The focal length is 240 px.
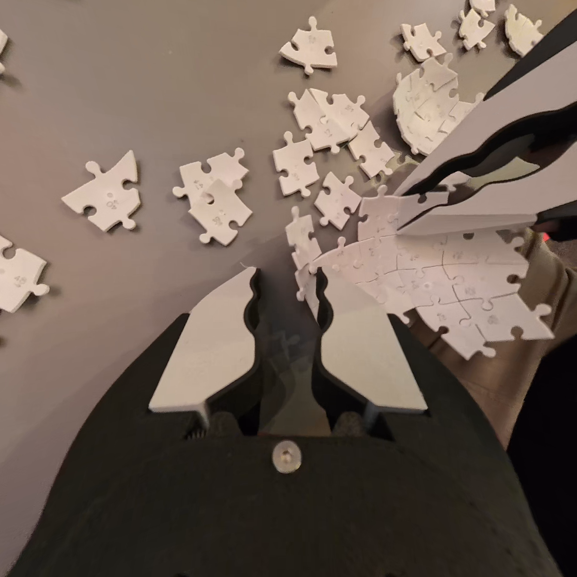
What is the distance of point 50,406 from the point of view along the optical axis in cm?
11.5

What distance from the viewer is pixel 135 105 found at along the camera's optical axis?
0.130 meters

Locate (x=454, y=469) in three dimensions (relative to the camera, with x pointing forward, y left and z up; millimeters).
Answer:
(50, -35, -38)

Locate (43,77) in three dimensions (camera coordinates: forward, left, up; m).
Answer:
(0.118, 0.120, 0.103)

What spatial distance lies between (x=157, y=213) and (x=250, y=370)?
10.7cm

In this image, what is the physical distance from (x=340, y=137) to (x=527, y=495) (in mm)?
279

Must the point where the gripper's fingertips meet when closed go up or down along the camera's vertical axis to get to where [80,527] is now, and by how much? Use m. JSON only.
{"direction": "down", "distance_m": 0.050}

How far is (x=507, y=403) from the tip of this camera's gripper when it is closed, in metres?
0.219

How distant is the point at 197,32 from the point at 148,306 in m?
0.160

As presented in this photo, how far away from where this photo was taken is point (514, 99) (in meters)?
0.116

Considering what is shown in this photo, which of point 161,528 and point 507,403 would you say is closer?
point 161,528

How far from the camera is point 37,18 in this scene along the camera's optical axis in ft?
0.388

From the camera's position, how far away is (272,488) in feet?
0.147

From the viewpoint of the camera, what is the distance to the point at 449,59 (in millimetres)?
172

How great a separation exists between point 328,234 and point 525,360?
20.7cm

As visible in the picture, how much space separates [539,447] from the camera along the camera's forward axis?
0.178 m

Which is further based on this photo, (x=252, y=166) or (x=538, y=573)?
(x=252, y=166)

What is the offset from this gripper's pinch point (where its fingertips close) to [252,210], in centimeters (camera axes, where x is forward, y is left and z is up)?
(0.4, 2.2, 3.7)

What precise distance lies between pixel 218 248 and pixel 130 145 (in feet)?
0.229

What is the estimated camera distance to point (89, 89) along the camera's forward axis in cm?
12.4

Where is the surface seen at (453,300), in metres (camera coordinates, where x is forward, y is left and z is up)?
(0.154, -0.105, -0.007)

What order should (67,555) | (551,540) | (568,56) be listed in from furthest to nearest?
1. (551,540)
2. (568,56)
3. (67,555)

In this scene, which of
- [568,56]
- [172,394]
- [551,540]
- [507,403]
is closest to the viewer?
[172,394]

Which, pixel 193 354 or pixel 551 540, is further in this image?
pixel 551 540

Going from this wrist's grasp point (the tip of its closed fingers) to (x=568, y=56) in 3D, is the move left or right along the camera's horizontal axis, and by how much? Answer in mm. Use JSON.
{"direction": "right", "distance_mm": 121}

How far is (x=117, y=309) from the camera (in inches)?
4.91

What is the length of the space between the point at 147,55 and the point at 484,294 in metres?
0.236
